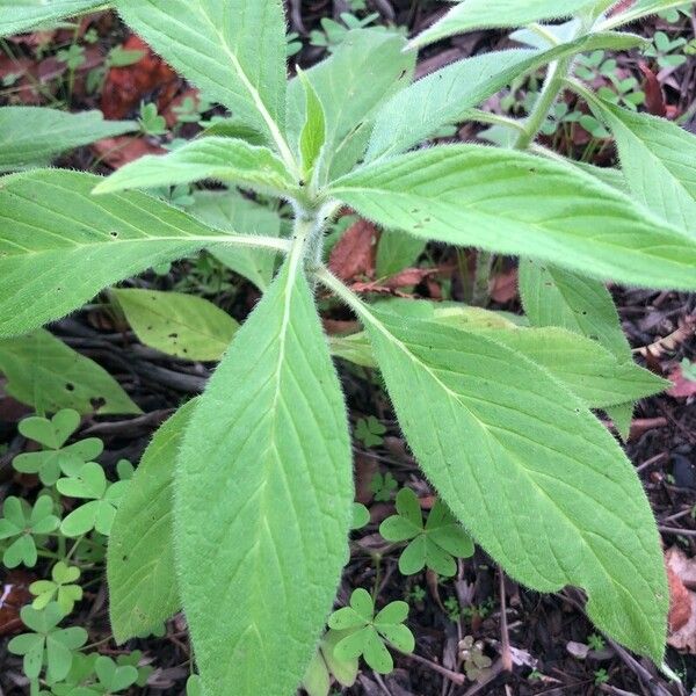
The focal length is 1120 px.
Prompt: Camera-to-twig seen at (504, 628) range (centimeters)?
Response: Its depth is about 43.2 centimeters.

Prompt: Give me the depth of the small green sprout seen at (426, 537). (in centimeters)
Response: The camera is 41.5 centimeters from the small green sprout seen at (426, 537).

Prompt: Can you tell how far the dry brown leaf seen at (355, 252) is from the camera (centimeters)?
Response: It's 49.1 centimeters away.

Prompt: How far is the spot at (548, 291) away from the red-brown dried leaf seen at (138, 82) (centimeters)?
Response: 26.8 centimeters or so.

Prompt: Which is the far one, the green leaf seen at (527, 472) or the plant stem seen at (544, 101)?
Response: I think the plant stem.

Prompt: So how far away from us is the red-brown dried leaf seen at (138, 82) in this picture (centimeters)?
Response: I'd say 58.3 centimeters.

